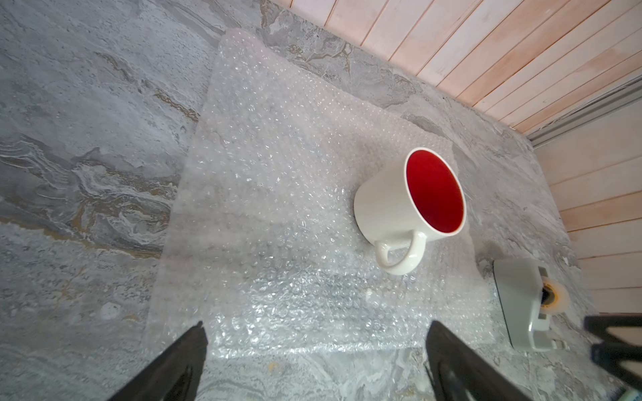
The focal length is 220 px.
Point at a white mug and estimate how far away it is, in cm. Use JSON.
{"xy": [409, 202], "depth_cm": 20.2}
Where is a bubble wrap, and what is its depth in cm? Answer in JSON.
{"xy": [268, 269], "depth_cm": 19.9}
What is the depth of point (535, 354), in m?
0.328
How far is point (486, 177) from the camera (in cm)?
43.4
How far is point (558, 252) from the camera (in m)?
0.474
